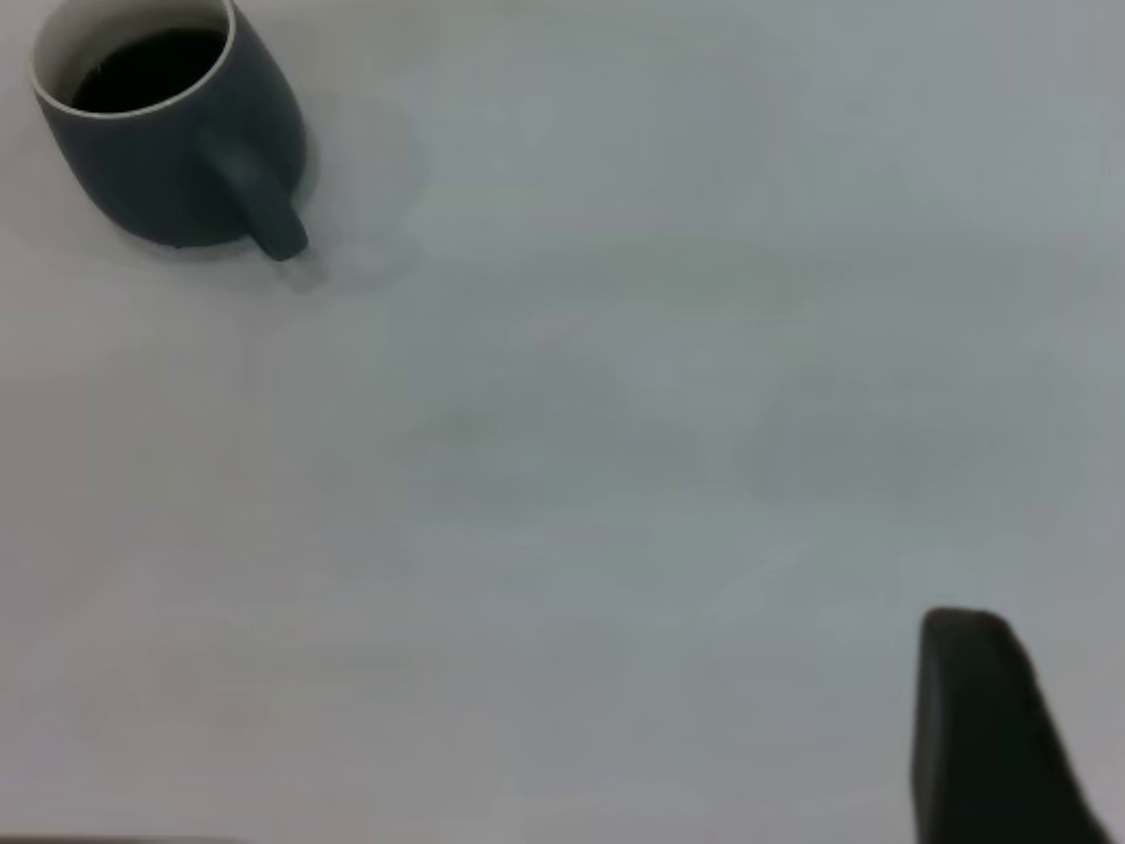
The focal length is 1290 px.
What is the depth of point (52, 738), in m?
0.458
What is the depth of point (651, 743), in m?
0.457
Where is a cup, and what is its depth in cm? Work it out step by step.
Position in the image: (173, 111)
Edge pixels: (79, 182), (280, 71)
Span in pixels = √((280 - 79)² + (182 - 71)²) = 230 px
True span ≈ 9.3 cm
Depth = focal length · true span / span in pixels = 1290 · 9.3 / 230 = 52.2 cm
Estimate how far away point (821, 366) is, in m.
0.529
